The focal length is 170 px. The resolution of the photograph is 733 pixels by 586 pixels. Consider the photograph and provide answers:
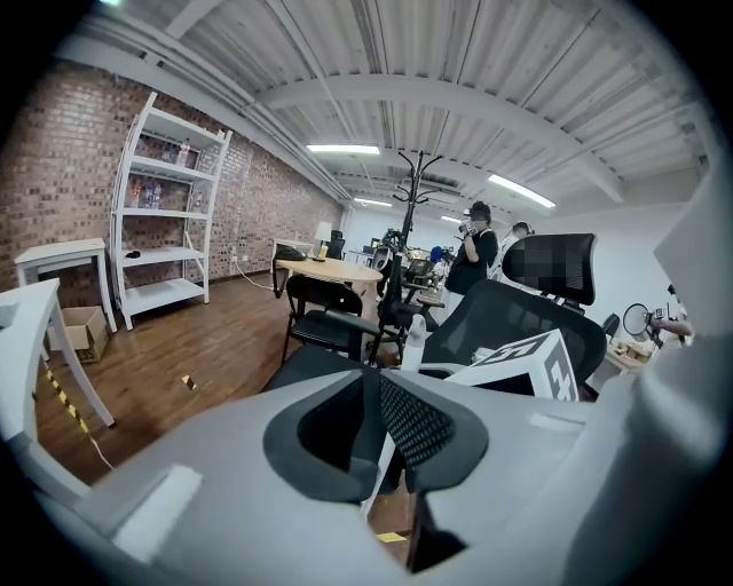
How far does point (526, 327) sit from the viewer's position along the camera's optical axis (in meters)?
0.315

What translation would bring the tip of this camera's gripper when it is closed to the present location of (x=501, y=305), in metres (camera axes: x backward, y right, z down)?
(-0.327, 0.392, -0.003)

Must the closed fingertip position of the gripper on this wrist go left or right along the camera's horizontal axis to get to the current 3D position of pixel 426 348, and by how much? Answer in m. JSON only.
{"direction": "right", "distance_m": 0.215}

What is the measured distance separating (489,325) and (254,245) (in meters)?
3.442

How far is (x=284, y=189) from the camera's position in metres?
3.044

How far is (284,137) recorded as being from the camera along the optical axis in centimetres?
214.1

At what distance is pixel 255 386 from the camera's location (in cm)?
91.1

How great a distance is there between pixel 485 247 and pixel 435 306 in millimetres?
621

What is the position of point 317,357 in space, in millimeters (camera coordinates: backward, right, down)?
(-687, -205, 295)

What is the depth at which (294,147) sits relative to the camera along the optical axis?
8.032ft

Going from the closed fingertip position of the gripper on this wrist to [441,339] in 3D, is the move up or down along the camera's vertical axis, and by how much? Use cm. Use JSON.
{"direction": "down", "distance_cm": 12.9}

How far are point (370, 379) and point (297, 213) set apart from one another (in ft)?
13.211

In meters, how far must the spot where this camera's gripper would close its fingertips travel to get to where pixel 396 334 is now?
1.697

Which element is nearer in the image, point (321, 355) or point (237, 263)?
point (321, 355)

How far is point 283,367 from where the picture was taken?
1.912 ft

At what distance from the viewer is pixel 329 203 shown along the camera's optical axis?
16.343ft

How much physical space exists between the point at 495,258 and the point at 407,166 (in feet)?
8.415

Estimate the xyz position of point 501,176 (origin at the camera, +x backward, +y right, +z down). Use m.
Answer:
(-1.730, 1.807, -1.499)

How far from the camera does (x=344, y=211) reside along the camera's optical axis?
5.265 meters

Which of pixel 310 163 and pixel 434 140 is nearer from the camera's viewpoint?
pixel 434 140

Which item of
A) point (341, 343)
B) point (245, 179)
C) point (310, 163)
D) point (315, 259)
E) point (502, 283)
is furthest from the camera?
point (310, 163)

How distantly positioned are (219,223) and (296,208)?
6.262 ft

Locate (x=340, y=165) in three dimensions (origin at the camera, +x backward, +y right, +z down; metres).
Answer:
(-3.751, -0.638, -3.063)

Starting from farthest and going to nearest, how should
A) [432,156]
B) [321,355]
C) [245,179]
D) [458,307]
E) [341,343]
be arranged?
[432,156] > [245,179] > [341,343] > [321,355] > [458,307]

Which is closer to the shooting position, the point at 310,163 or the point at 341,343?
the point at 341,343

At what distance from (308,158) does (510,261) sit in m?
3.885

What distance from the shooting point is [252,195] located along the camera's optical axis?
2.378m
